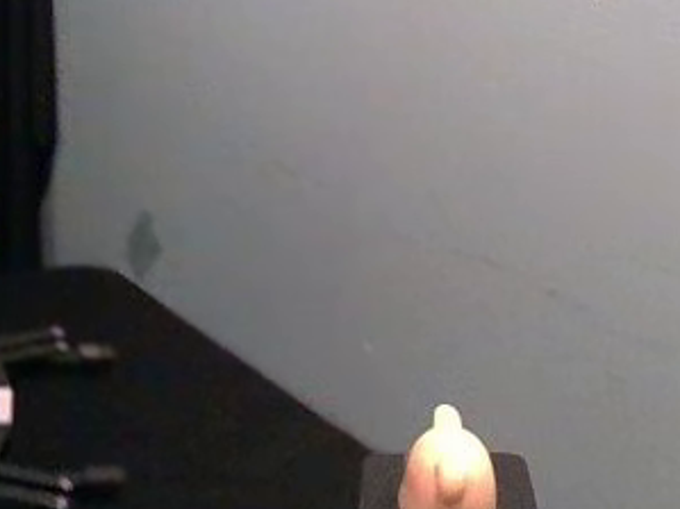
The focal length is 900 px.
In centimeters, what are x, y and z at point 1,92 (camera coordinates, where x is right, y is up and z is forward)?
(-37.0, 18.0, 99.8)

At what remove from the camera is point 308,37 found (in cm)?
67.2

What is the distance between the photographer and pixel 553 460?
55.9cm

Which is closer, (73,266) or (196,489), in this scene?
(196,489)

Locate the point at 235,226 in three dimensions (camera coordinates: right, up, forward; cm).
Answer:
(-9.0, 2.6, 78.9)

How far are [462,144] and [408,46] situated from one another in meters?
0.079

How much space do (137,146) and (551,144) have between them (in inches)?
19.70

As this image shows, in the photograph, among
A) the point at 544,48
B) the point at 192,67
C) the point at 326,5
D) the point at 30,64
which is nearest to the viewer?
the point at 544,48

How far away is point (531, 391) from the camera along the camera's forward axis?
56.5 centimetres

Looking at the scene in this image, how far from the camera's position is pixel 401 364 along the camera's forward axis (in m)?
0.654

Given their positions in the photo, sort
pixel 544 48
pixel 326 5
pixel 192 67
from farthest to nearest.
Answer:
pixel 192 67, pixel 326 5, pixel 544 48

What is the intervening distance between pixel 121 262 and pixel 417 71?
1.583 ft

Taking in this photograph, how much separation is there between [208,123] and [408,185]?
25.1 cm

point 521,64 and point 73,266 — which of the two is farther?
point 73,266

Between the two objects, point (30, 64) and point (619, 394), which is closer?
point (619, 394)

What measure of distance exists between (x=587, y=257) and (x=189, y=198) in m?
0.434

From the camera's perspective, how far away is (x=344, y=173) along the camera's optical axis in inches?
26.21

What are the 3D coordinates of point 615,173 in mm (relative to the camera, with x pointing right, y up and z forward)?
(154, 45, 490)

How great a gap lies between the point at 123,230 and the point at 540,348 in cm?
53.3

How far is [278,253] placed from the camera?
0.745 meters

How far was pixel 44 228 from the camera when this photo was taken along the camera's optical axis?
1101 mm

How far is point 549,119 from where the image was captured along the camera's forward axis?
1.699ft

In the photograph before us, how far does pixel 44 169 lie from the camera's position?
41.65 inches
